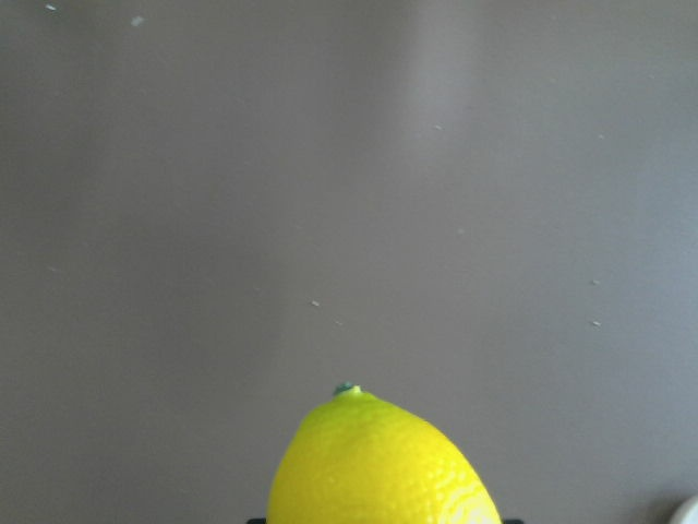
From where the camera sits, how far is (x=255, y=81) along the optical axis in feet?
0.999

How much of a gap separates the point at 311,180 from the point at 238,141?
49 millimetres

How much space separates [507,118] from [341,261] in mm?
148

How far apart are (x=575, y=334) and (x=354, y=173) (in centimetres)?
16.7

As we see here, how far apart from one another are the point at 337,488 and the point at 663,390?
28.2 cm

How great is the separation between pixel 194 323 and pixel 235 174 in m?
0.088

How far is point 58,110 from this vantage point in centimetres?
28.0

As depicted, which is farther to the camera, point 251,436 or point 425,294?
point 425,294

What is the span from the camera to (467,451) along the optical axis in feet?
0.929

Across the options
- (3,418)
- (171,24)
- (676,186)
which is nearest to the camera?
(3,418)

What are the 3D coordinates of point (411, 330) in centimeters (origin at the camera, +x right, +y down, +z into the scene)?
(3.5, 3.7, 29.0)

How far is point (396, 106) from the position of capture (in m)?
0.314

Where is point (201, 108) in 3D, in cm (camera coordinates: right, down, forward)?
(-8.7, -9.2, 29.8)

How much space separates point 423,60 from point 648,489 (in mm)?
298

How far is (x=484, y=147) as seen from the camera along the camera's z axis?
1.059 feet

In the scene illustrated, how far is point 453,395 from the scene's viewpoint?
28.8 centimetres

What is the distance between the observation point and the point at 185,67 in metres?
0.301

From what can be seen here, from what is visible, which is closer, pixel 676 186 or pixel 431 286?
pixel 431 286

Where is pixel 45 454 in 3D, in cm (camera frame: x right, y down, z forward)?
(-15.1, 9.4, 25.1)

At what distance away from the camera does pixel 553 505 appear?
11.33 inches

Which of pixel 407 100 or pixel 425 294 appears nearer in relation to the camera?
pixel 425 294

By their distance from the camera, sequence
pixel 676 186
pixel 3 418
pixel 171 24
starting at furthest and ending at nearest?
pixel 676 186
pixel 171 24
pixel 3 418

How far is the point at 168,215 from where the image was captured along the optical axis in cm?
28.4
